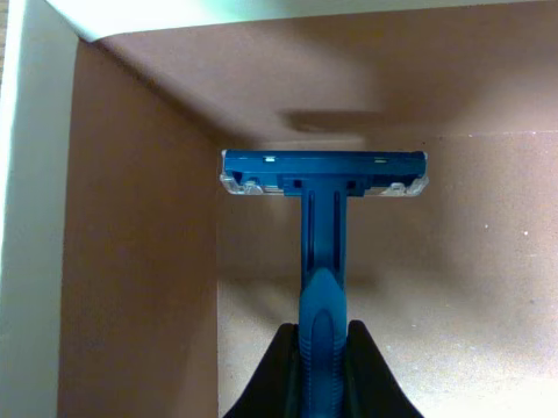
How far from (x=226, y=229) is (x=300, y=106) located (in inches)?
2.16

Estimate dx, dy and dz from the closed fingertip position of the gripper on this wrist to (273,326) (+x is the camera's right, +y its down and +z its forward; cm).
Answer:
(-0.9, 0.8, 4.0)

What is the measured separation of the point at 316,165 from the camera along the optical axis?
0.090m

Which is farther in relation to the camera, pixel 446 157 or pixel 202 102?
pixel 446 157

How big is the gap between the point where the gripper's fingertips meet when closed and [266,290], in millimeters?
43

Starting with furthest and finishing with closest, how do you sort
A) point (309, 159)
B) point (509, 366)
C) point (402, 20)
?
point (509, 366) → point (309, 159) → point (402, 20)

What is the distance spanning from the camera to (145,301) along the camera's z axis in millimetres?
95

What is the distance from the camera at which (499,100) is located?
0.102 meters

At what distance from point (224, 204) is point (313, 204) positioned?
0.057 metres

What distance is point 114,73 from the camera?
8.3cm

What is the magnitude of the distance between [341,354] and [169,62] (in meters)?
0.073

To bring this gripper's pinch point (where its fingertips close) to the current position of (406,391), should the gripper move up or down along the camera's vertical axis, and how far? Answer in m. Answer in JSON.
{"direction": "down", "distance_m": 0.029}

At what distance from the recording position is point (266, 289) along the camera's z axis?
0.448 feet

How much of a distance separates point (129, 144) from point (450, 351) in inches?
4.66

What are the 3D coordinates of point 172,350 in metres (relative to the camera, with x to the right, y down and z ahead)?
(-0.029, 0.039, 0.107)

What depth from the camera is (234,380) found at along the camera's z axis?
13.5 cm

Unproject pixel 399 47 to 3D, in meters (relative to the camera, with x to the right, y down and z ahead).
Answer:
(0.025, -0.034, 0.077)

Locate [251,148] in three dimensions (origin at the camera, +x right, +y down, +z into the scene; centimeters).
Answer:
(-1.0, -2.3, 14.3)

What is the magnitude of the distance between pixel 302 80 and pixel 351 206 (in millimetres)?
55

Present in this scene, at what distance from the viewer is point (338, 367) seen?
3.08 inches

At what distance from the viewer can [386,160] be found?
0.092m

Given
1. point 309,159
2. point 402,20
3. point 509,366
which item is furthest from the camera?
point 509,366

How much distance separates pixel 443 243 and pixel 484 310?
0.027 meters

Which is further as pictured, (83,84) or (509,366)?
(509,366)

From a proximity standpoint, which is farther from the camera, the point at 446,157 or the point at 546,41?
the point at 446,157

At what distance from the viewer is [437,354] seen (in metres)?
0.125

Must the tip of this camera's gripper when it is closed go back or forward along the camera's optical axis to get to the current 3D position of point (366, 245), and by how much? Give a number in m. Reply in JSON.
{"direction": "forward", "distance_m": 0.037}
